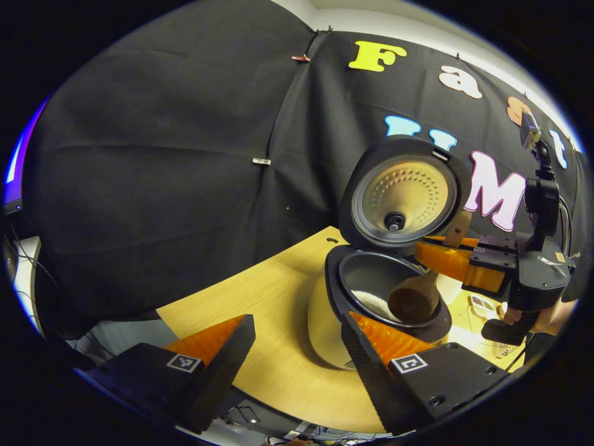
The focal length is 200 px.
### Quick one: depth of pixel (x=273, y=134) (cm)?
Approximately 89.9 cm.

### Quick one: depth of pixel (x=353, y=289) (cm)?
Approximately 37.8 cm.

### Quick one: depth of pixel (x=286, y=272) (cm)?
Approximately 49.0 cm.

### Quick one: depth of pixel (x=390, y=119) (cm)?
Approximately 69.0 cm.

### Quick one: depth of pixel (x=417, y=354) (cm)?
Approximately 6.1 cm.

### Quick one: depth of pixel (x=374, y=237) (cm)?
Approximately 36.1 cm.

